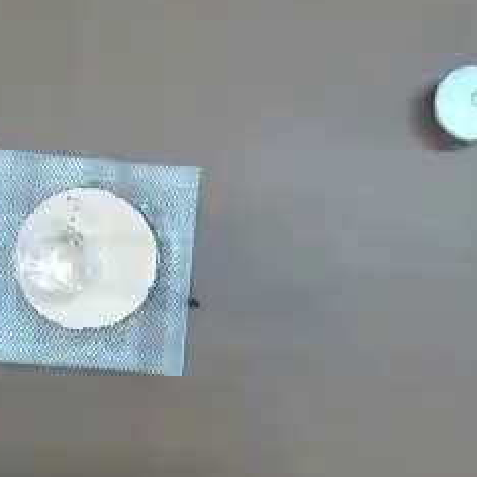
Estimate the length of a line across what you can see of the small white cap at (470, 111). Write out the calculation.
True size ≈ 5.4 cm
Edge pixels: (470, 65), (470, 142)
Size in the image = 142 − 65 = 77 px
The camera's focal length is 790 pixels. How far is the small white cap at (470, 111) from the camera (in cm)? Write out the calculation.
Distance from the camera = focal length × true size ÷ size in the image = 790 × 5.4 ÷ 77 = 55.4 cm
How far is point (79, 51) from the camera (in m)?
0.589
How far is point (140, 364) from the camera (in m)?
0.471
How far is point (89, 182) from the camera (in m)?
0.465
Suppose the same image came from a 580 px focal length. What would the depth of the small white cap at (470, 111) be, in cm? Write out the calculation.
Distance from the camera = focal length × true size ÷ size in the image = 580 × 5.4 ÷ 77 = 40.7 cm
